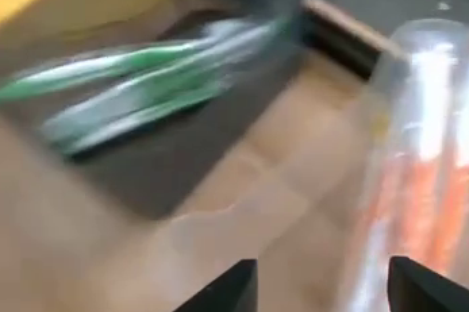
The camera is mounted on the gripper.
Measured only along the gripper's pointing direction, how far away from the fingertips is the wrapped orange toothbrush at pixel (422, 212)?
7 cm
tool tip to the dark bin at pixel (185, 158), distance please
21 cm
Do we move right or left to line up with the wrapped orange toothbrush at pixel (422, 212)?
Right
